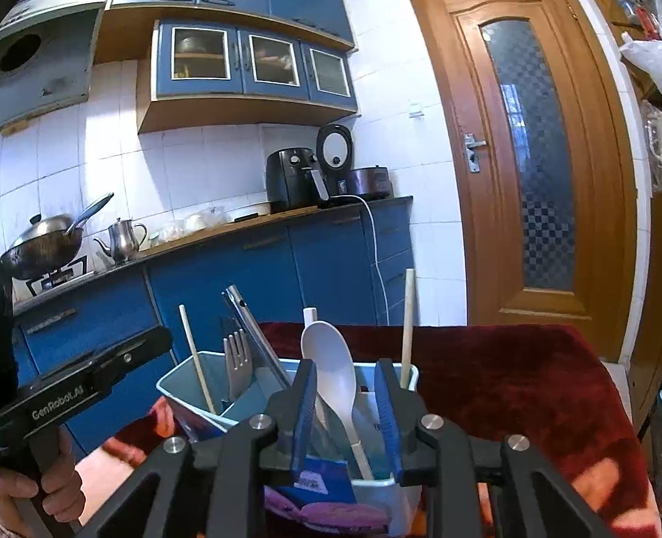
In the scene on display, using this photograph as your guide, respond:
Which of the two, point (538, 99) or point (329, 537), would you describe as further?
point (538, 99)

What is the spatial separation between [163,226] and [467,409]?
1.235 m

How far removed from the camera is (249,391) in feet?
0.643

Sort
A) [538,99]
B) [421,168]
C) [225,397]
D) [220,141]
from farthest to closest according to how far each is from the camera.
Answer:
[421,168] > [220,141] > [538,99] > [225,397]

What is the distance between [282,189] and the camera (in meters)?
1.188

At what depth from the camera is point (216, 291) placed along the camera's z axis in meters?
0.757

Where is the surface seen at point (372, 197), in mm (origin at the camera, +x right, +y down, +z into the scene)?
(197, -342, 1355)

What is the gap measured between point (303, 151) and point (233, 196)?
0.397 metres

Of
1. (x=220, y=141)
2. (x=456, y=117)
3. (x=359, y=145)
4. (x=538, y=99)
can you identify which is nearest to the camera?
(x=538, y=99)

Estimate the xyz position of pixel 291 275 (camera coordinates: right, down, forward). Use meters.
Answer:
(-0.130, 0.020, 0.947)

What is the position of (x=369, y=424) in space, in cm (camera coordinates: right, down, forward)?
(2.5, 10.3, 17.3)

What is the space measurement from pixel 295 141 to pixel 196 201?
0.686 meters

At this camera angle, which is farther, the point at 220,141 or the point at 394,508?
the point at 220,141

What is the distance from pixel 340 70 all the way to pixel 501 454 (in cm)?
175.3

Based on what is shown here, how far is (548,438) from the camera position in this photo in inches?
6.54

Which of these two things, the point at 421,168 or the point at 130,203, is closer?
the point at 130,203

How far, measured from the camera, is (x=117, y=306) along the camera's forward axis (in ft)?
1.840

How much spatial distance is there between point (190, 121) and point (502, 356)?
1356 mm

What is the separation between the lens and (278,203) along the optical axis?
121.9 centimetres

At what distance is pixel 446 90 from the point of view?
1107 millimetres

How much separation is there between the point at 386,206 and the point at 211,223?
0.781 metres

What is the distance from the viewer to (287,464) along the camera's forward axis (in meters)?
0.062

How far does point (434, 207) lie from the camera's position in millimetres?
1375
